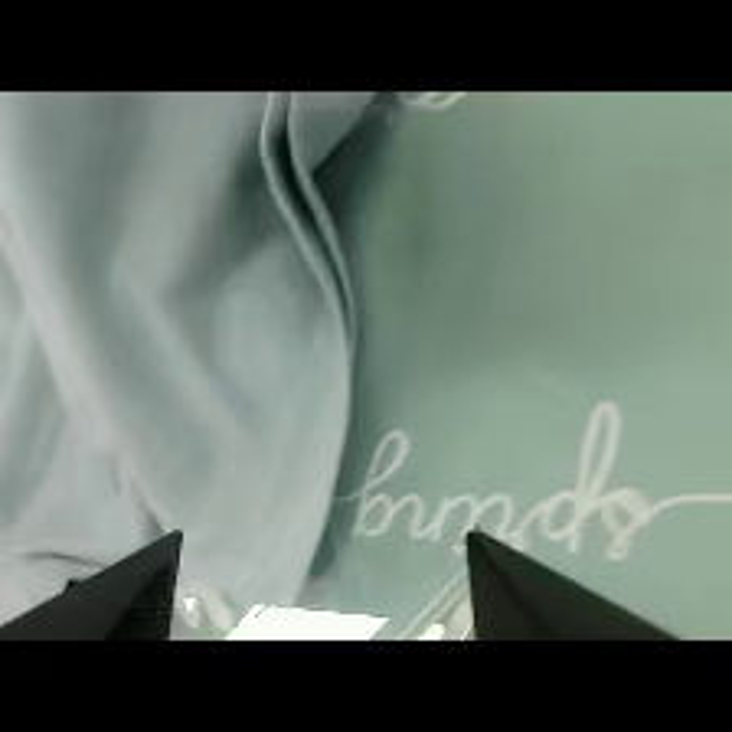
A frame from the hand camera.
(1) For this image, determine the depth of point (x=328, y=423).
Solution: About 26 cm.
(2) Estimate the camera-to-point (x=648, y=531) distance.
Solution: About 21 cm.
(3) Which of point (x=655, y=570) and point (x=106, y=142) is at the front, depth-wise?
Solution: Point (x=655, y=570).
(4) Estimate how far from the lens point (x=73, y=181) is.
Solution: About 27 cm.
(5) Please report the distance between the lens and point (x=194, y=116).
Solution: About 24 cm.
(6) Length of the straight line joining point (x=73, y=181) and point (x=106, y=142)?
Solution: About 2 cm.
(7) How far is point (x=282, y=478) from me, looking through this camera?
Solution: About 29 cm.
